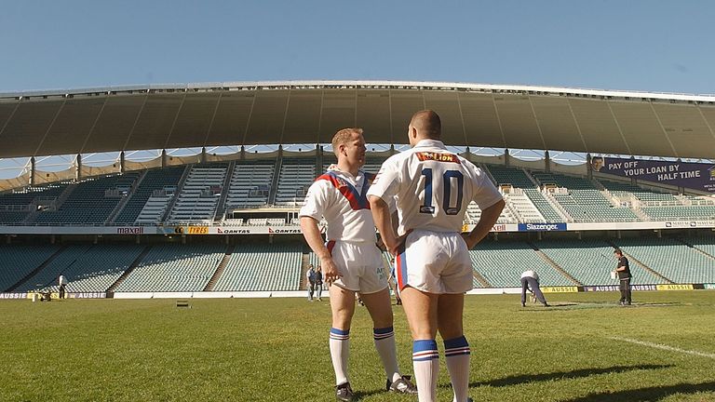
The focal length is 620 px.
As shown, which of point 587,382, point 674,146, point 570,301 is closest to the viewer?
point 587,382

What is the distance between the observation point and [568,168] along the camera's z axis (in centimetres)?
5469

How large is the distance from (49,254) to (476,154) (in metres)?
35.2

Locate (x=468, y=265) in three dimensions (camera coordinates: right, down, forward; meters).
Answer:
(0.82, 0.48, 4.54)

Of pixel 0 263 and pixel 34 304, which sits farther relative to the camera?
pixel 0 263

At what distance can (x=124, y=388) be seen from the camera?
5742 millimetres

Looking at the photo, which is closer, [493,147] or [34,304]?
[34,304]

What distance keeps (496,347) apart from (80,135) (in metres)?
45.4

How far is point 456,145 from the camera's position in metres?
54.7

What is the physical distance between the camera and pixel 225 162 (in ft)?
181

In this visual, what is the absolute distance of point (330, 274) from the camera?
16.9 feet

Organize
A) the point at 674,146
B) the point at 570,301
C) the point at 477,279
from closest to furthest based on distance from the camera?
the point at 570,301 < the point at 477,279 < the point at 674,146

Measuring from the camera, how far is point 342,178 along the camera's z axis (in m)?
5.85

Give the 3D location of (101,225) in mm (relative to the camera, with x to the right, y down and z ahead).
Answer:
(-18229, 1760, 44062)

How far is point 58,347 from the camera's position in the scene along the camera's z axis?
8.92 meters

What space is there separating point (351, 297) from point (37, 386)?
3.13m

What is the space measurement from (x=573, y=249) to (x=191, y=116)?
3023cm

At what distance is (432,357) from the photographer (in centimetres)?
429

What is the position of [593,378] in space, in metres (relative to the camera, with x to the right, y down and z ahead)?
(2.19, 1.65, 5.74)

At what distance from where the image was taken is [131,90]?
138 feet

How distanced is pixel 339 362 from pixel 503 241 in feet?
142

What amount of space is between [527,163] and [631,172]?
28.2 ft

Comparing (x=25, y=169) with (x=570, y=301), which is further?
(x=25, y=169)
